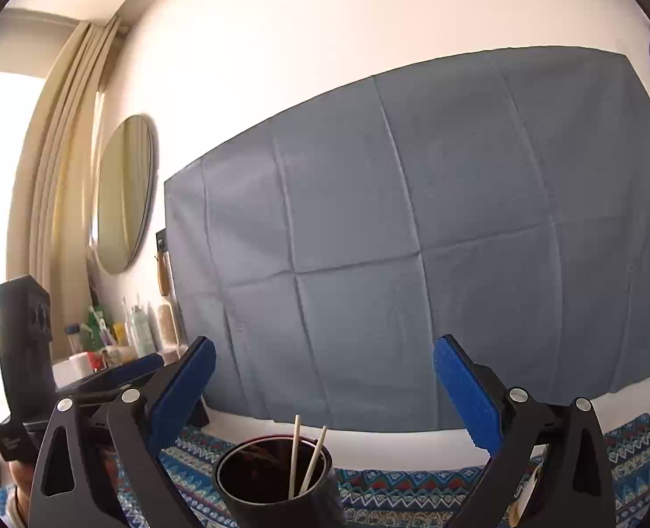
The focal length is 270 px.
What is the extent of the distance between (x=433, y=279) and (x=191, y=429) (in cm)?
59.7

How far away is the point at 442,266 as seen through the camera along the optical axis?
356 millimetres

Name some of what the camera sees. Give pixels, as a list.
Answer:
- round mirror (123, 193)

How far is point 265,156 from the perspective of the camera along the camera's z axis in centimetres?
47.2

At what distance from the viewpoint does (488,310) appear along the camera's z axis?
12.97 inches

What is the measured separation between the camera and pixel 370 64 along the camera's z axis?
1.221ft

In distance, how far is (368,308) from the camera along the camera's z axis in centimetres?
40.5

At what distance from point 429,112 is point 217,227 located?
1.484ft

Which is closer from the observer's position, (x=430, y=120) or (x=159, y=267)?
(x=430, y=120)

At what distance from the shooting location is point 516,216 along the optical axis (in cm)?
30.5

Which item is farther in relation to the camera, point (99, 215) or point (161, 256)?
point (99, 215)

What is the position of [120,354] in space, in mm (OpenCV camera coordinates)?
(-667, 298, 671)

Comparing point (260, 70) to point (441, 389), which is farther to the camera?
point (260, 70)

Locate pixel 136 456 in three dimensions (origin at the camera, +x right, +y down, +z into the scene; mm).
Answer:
(-43, 45, 39)

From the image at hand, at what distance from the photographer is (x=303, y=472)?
0.689 feet

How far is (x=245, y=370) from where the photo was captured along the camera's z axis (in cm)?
53.1

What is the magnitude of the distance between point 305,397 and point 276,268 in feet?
0.82
